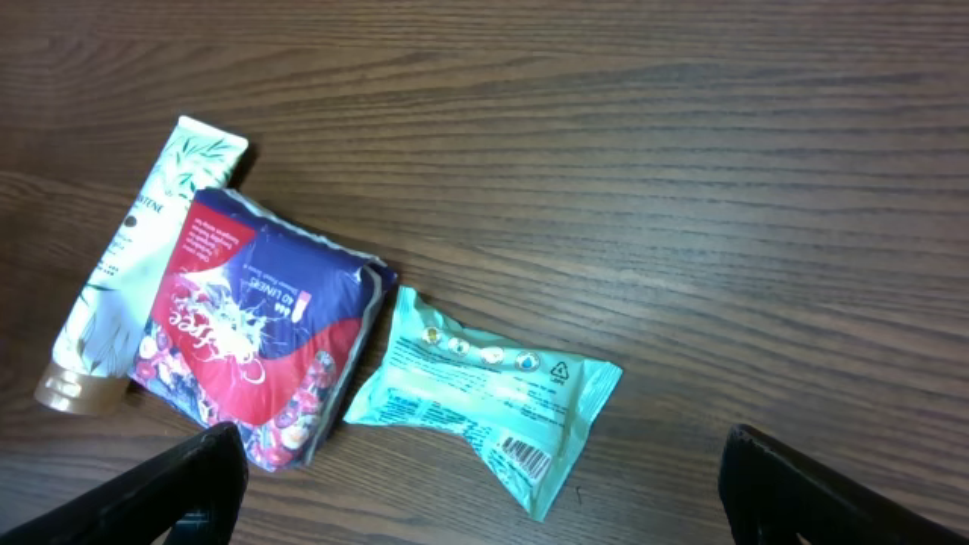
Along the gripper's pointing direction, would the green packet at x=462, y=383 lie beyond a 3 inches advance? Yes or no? yes
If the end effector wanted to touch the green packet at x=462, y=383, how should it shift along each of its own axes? left: 0.4 inches, down: 3.5 inches and forward: 5.3 inches
